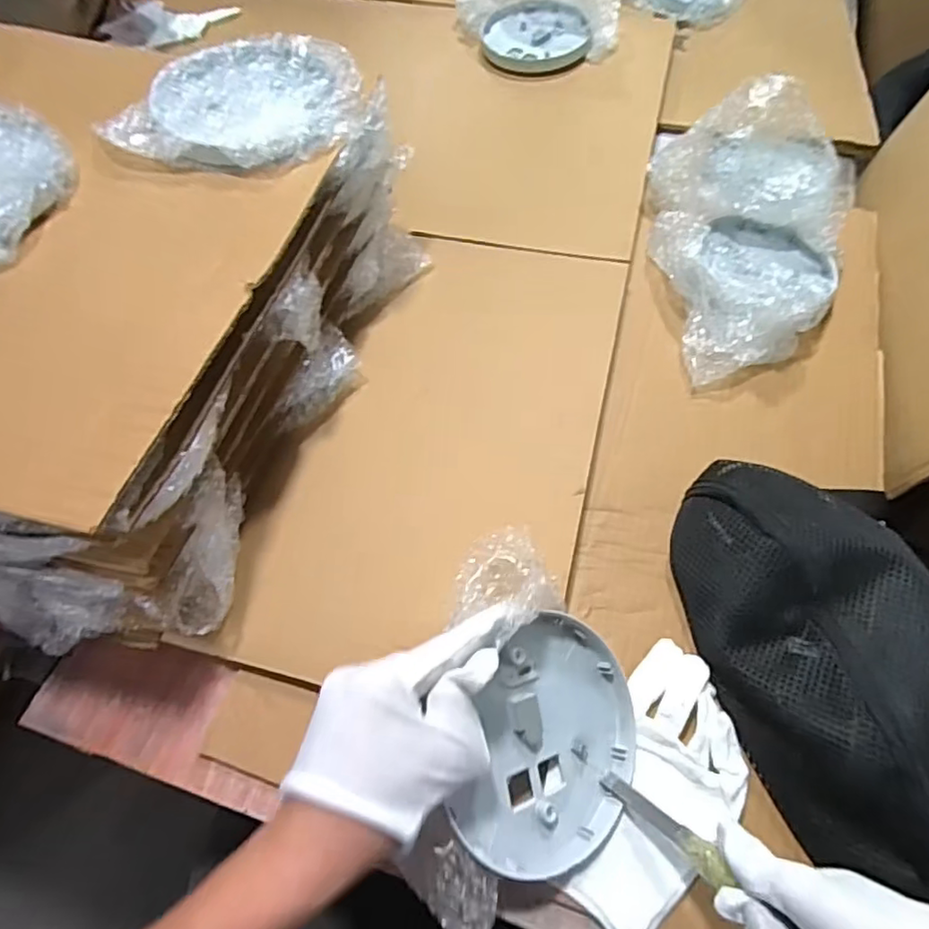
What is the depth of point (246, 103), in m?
0.432
